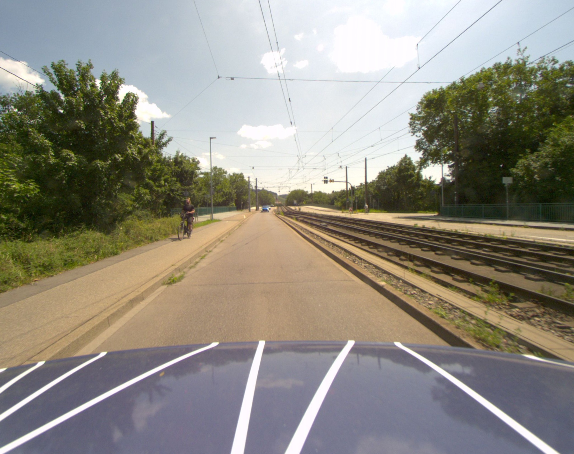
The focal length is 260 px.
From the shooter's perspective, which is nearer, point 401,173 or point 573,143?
point 573,143

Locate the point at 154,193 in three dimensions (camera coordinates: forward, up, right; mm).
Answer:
(25799, 3423, -13808)

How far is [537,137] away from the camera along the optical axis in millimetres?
27429

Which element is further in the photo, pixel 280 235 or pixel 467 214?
pixel 467 214

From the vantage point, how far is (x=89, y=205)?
8487 mm

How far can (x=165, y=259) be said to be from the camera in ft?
24.9

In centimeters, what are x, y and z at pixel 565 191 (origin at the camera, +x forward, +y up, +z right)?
(2070, 260, 1954)

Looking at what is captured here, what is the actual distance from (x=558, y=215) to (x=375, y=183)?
44.8 metres

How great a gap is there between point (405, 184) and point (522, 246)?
166 ft

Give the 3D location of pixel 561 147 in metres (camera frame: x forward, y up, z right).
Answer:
(20.92, 5.86, 19.70)

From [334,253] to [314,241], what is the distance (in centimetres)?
250

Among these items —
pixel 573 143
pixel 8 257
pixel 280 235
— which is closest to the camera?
pixel 8 257

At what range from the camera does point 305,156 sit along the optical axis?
30.0 metres

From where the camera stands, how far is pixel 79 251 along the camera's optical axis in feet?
20.4

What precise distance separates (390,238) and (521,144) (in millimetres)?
26662

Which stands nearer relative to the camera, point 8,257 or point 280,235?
point 8,257

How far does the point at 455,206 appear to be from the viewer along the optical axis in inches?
1372

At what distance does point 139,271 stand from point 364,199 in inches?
2471

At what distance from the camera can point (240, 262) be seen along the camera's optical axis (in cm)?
816

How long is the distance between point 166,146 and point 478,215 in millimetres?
28406

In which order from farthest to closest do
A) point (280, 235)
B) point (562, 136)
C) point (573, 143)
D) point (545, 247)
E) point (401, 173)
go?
point (401, 173) > point (562, 136) > point (573, 143) > point (280, 235) > point (545, 247)

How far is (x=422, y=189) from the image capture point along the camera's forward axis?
198 feet

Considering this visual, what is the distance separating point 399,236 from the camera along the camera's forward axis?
43.9ft
